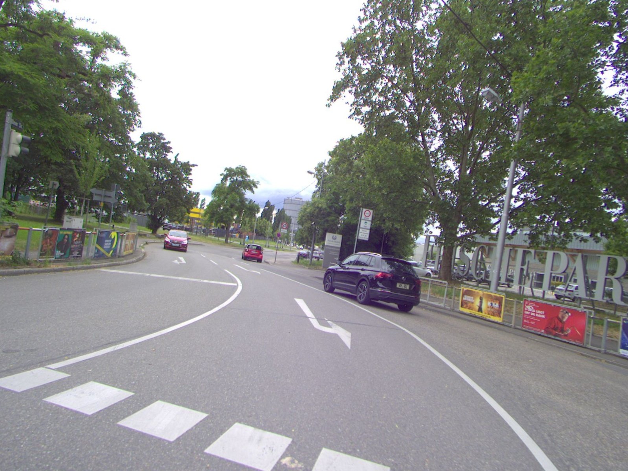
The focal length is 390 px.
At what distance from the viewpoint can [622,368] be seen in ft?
29.9

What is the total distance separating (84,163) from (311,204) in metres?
18.0

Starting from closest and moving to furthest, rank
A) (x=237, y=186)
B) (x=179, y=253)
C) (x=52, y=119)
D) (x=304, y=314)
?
(x=304, y=314)
(x=52, y=119)
(x=179, y=253)
(x=237, y=186)

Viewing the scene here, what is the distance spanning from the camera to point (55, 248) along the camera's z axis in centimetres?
1044

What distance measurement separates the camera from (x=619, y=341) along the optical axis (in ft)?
38.6

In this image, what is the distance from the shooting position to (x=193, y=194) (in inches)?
1850

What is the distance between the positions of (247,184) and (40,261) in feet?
179

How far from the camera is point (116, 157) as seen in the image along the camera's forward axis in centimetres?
3748

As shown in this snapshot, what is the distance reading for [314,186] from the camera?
1563 inches

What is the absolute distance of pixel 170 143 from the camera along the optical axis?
154 feet

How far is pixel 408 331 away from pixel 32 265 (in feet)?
30.5

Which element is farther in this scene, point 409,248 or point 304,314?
point 409,248

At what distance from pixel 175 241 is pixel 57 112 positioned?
49.5 ft

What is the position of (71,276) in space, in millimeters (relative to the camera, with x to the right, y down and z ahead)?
(-6276, 1012, 9822)

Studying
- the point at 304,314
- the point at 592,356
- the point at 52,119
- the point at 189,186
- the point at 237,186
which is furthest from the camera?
the point at 237,186

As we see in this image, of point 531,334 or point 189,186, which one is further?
point 189,186

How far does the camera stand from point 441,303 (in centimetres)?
1686

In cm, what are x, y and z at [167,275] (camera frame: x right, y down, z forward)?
(-478, 126, 1250)

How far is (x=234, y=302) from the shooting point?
9001mm

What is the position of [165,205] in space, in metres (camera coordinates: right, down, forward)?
(-17.02, -3.24, 43.96)

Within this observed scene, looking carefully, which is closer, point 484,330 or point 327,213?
point 484,330

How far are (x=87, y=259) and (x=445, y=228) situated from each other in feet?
67.9

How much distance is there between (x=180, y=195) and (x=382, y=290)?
3988 cm
